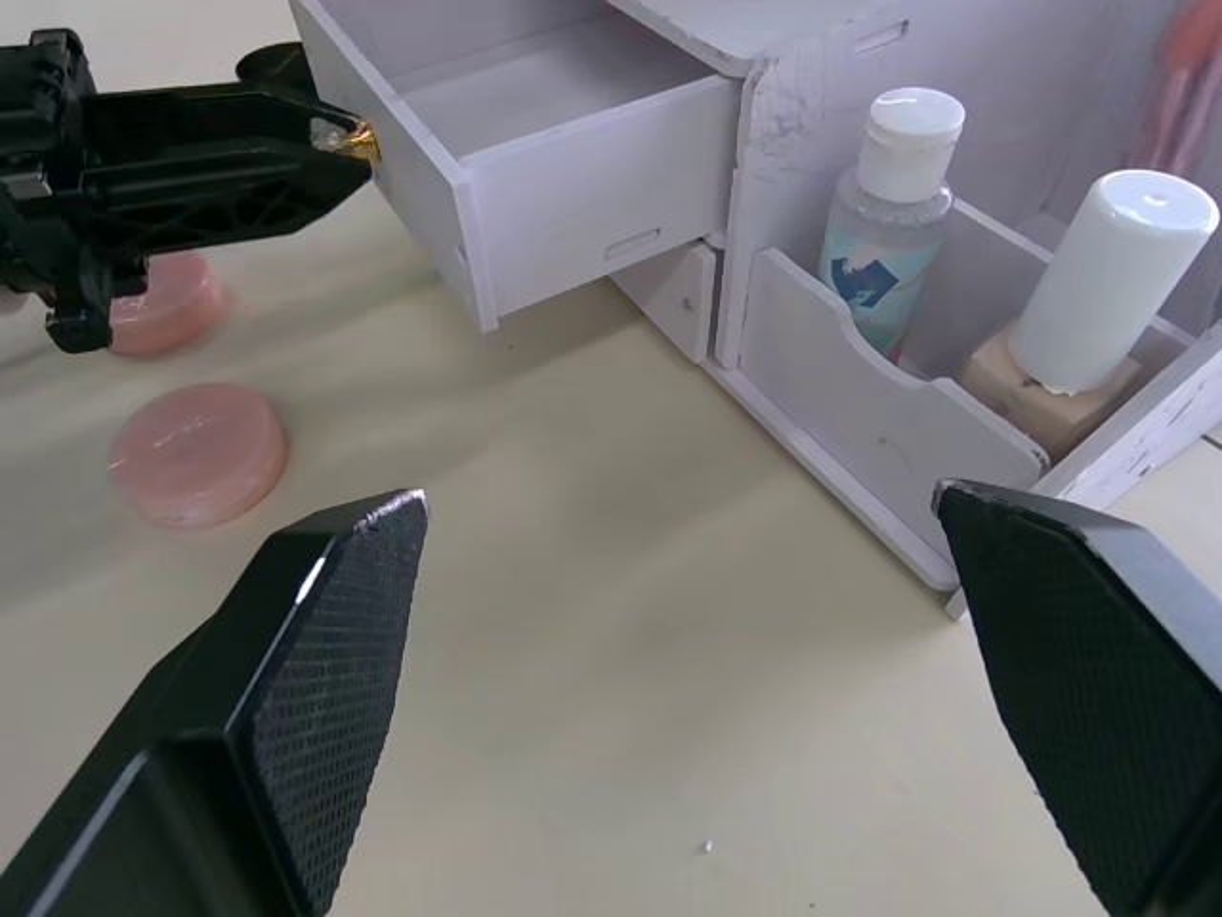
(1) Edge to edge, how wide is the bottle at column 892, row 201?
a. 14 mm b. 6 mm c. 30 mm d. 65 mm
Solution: c. 30 mm
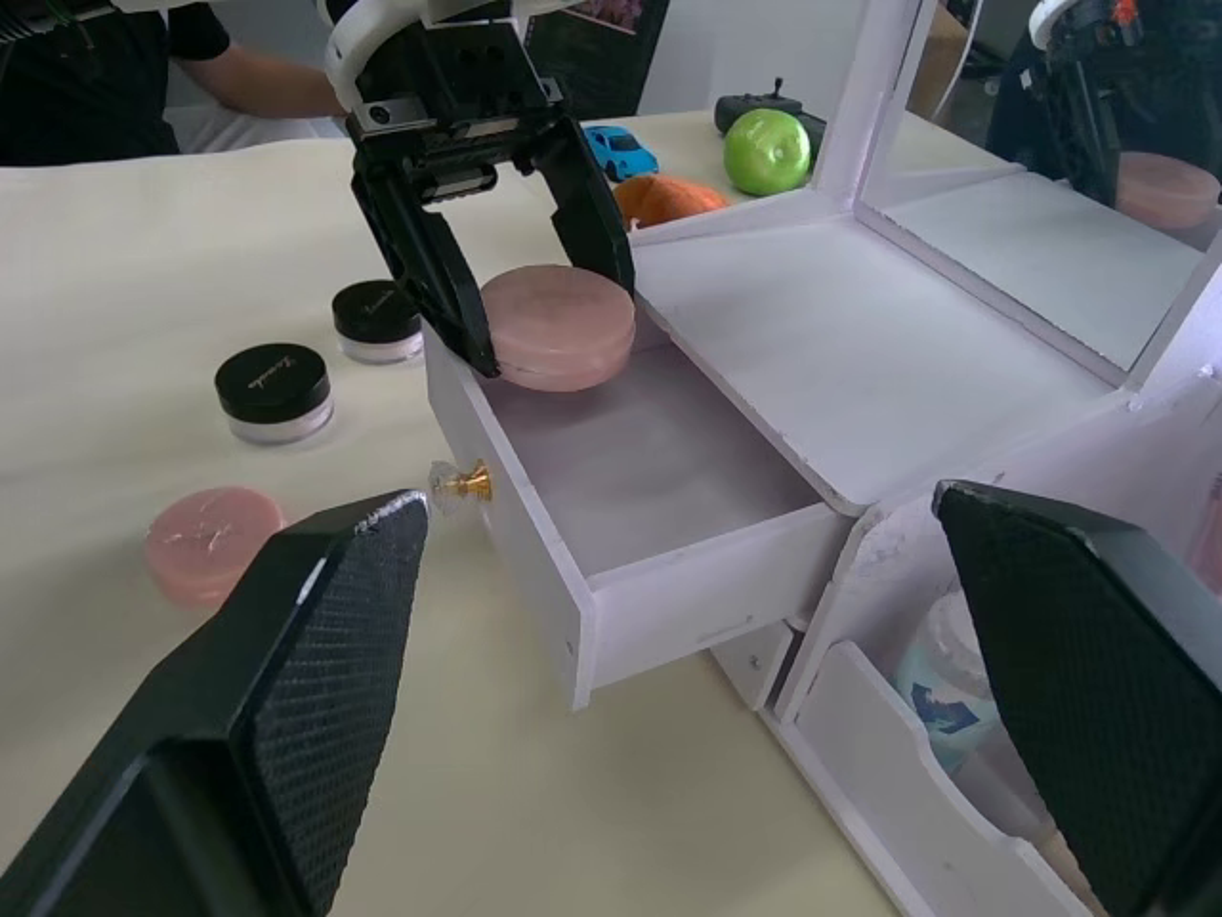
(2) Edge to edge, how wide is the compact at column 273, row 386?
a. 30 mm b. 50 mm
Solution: b. 50 mm
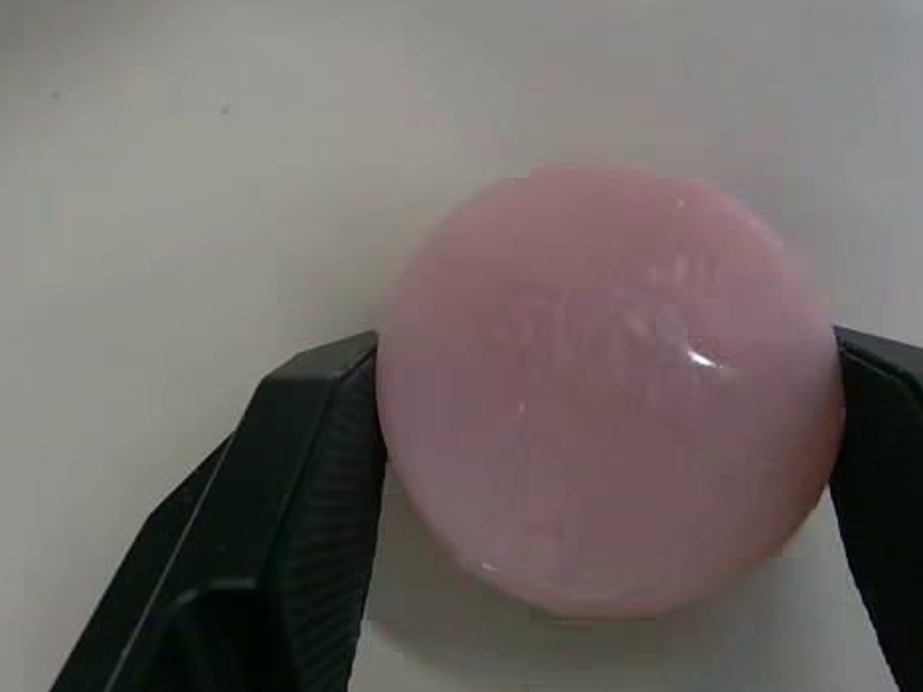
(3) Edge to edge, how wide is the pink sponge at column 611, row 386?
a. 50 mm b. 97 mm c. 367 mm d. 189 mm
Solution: a. 50 mm
